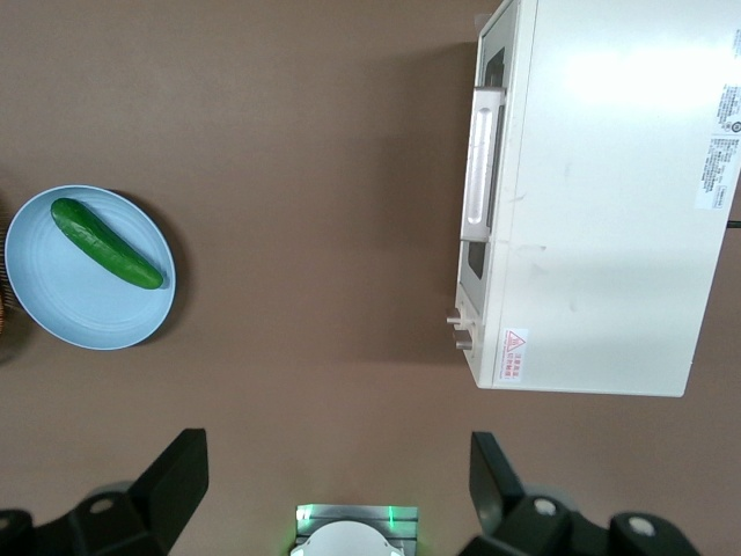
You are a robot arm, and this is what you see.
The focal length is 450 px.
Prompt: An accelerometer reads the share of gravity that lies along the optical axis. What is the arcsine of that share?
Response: 75°

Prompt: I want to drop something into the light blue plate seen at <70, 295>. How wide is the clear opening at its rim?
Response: 21.1 cm

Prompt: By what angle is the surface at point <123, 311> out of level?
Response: 3°

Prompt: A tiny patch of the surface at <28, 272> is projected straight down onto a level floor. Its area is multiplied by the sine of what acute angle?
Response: 69°

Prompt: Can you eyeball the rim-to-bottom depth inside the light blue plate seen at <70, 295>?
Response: 1.7 cm

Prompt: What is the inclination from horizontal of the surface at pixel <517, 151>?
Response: 8°

